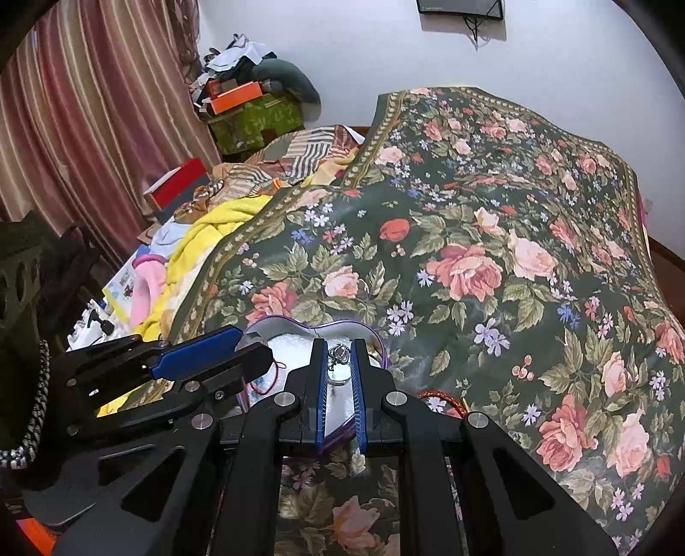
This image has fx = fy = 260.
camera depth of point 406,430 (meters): 0.066
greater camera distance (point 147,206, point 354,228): point 147,206
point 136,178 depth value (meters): 1.201
